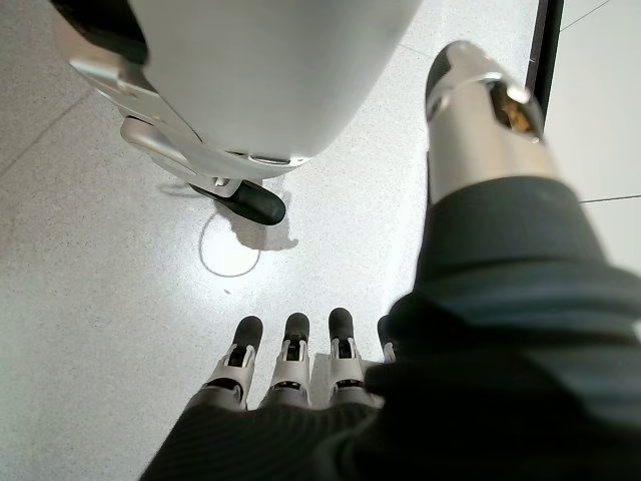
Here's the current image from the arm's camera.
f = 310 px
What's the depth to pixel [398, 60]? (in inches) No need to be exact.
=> 23
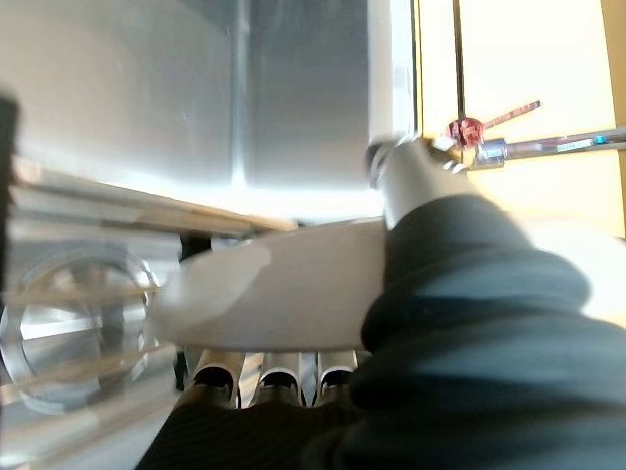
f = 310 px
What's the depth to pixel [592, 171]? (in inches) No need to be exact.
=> 16
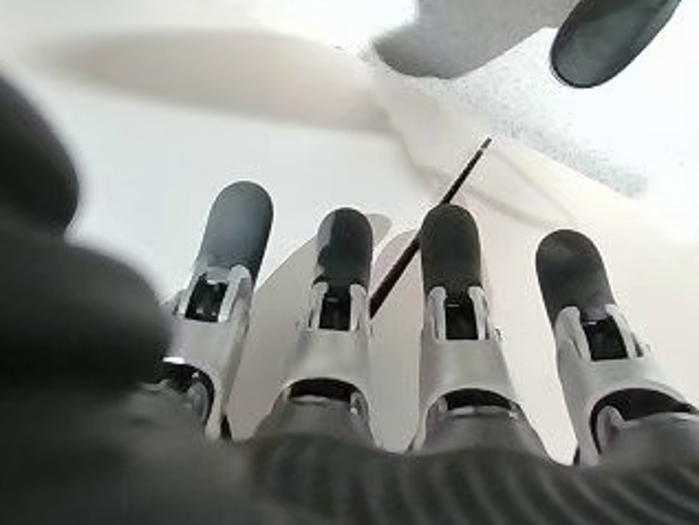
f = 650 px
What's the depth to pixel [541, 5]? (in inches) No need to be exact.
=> 22
